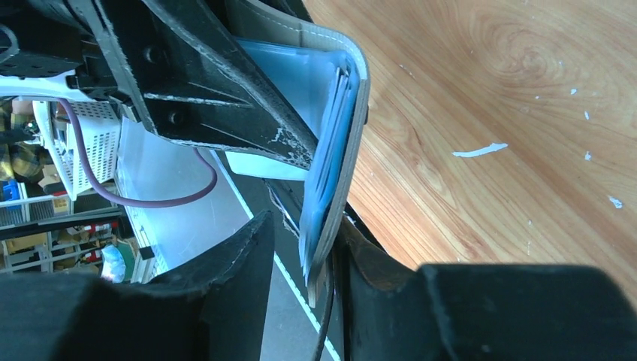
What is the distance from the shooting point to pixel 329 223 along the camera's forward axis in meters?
0.106

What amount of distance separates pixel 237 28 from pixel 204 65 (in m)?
0.036

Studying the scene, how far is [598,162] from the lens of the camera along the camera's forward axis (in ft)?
0.542

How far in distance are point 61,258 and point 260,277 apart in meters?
5.353

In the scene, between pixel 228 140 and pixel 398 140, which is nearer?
pixel 228 140

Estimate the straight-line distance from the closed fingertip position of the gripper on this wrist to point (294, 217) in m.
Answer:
0.199

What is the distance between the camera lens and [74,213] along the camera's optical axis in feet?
12.023

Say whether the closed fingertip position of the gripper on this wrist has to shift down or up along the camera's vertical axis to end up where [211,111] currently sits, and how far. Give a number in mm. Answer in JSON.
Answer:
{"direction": "up", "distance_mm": 48}

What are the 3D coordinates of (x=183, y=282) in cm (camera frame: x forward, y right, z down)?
(6.8, -2.8, 2.2)

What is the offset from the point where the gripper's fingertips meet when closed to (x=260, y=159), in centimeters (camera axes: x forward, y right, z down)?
(1.2, -2.2, -2.7)

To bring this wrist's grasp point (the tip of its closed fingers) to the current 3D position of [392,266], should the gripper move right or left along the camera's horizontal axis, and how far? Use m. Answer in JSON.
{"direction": "right", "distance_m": 0.026}

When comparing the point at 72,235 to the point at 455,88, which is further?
the point at 72,235

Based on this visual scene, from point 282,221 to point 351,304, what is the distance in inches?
11.02

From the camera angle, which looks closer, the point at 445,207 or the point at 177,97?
the point at 177,97

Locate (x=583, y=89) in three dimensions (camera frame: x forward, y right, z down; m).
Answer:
(0.166, 0.139, -0.046)

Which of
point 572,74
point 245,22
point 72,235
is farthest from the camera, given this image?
point 72,235

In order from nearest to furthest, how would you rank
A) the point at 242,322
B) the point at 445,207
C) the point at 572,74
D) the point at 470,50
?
the point at 242,322
the point at 572,74
the point at 470,50
the point at 445,207

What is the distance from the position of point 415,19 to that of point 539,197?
0.463 ft

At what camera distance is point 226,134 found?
0.483 ft

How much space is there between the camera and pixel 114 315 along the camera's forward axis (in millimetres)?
41

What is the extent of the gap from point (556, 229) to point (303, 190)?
21.5 cm

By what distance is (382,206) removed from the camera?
0.871 feet

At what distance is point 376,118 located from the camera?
0.258 metres

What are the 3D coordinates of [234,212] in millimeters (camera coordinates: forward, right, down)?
(435, -109, 46)

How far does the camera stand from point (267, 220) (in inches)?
5.51

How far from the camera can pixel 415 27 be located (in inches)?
8.86

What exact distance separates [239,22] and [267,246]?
103mm
